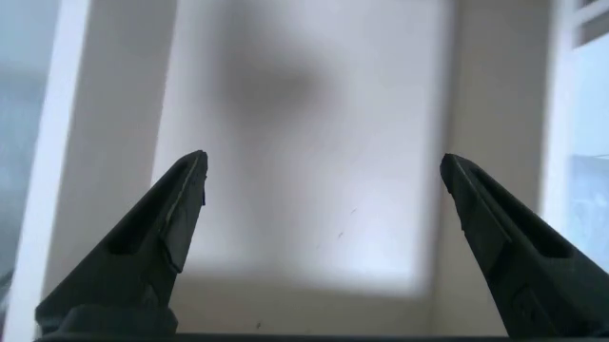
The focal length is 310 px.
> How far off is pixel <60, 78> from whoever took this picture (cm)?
19.7 centimetres
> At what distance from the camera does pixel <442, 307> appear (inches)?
12.9 inches
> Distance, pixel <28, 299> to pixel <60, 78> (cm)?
14.3 centimetres
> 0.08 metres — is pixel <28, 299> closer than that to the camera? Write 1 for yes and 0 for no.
0
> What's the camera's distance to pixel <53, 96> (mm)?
195 millimetres
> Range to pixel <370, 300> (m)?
0.341 metres
